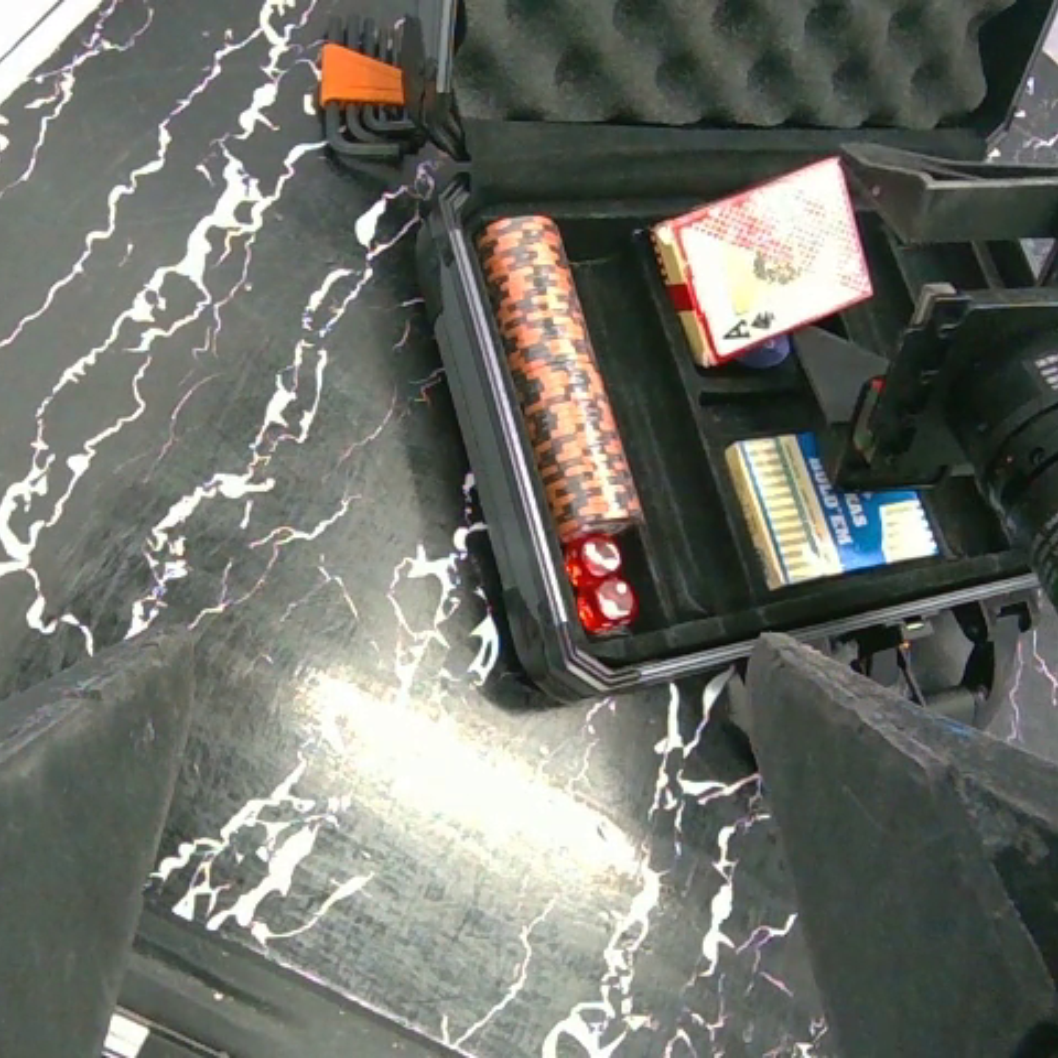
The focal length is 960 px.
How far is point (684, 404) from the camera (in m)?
0.42
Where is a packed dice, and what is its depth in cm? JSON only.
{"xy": [602, 585], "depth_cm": 37.9}
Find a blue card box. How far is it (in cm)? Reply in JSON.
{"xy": [834, 508], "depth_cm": 41.6}
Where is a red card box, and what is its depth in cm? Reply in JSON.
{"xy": [768, 258], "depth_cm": 41.7}
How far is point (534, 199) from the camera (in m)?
0.40
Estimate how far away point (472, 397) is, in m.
0.38
